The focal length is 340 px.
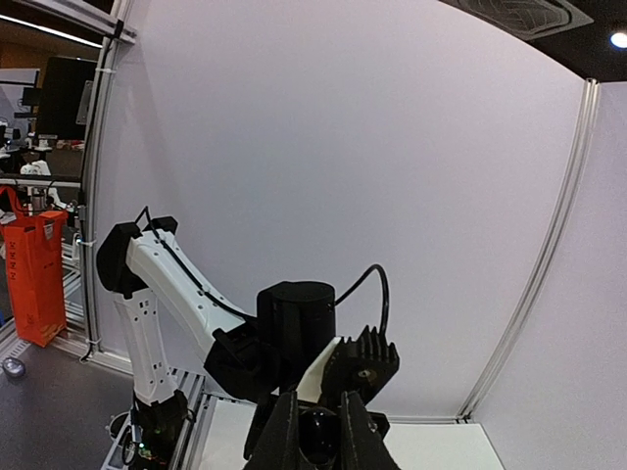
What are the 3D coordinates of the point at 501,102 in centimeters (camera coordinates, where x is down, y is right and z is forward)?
(-27.2, 38.5, 58.2)

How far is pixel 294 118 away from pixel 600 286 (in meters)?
0.697

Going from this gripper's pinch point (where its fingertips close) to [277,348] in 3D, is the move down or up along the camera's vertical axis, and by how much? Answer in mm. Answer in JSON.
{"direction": "down", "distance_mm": 49}

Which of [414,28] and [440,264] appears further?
[440,264]

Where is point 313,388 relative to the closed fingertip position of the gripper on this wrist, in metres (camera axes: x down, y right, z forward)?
(0.055, -0.003, 0.125)

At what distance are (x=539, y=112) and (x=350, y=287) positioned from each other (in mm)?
574

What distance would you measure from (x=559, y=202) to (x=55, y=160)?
4206mm

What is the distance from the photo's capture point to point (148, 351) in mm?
448

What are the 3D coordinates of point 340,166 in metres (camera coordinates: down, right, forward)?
(-0.124, 0.047, 0.609)

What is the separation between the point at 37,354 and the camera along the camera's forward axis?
581 mm

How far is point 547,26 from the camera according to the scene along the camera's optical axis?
1920 mm

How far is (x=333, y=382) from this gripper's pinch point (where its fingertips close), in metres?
0.103

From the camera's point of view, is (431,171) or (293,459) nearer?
(293,459)

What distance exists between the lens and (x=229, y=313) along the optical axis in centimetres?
36.4

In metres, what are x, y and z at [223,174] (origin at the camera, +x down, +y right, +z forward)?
(-0.110, -0.170, 0.602)

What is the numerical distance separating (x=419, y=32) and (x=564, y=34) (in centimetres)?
263.4

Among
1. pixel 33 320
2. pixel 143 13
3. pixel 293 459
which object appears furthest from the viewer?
pixel 33 320

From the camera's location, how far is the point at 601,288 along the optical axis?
49.8 centimetres

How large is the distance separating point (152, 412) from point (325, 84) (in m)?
0.638

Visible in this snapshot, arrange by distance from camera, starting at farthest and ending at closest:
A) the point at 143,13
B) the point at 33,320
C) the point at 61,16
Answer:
the point at 33,320 → the point at 143,13 → the point at 61,16

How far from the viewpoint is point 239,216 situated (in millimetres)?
627

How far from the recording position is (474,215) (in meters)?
0.652

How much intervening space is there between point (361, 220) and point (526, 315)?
50.6 centimetres

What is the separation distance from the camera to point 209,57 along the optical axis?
1.755 ft

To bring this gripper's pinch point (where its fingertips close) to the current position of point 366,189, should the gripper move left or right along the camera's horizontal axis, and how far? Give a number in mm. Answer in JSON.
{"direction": "right", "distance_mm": 97}

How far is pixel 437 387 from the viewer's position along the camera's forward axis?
2.582ft

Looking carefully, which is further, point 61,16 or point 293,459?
point 61,16
